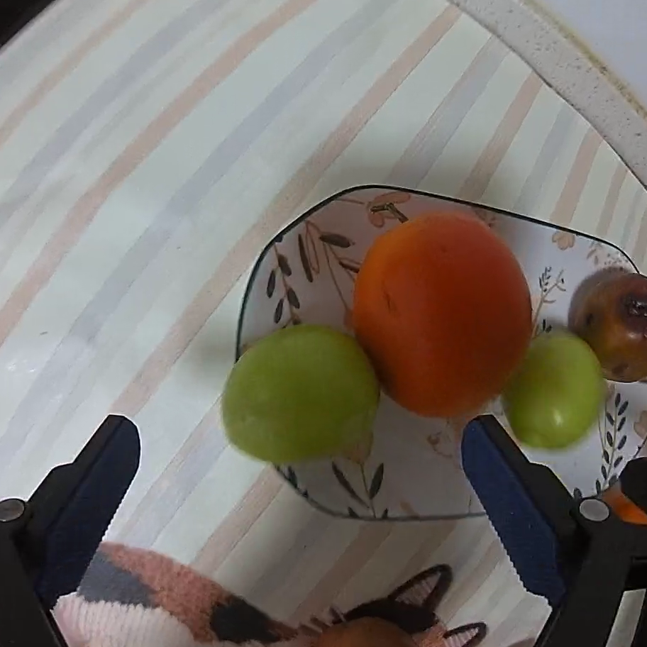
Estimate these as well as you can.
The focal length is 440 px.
<question>The green fruit near [301, 395] less wide than 4.7 inches? Reply YES or NO.</question>
<answer>YES</answer>
<question>How far is the green fruit near [301, 395] from me, looking through this camera (inches)? Don't use digits.</question>
<answer>six inches</answer>
<question>Depth estimate for the oblong floral plate, please. Give it in inches. Don't use digits.</question>
<answer>eight inches</answer>
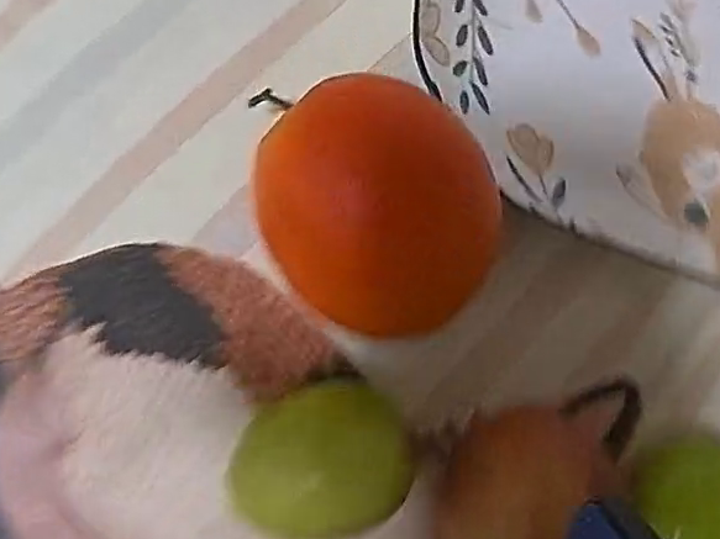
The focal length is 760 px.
<question>The large orange near [374, 189] less wide than 2 inches? Reply YES or NO.</question>
<answer>NO</answer>
<question>How far is the large orange near [374, 189] from me, looking through this camera (inches)? Don't use digits.</question>
<answer>eight inches</answer>
<question>Depth estimate for the deer-patterned plate, please. Give it in inches. Don't use digits.</question>
<answer>eleven inches</answer>
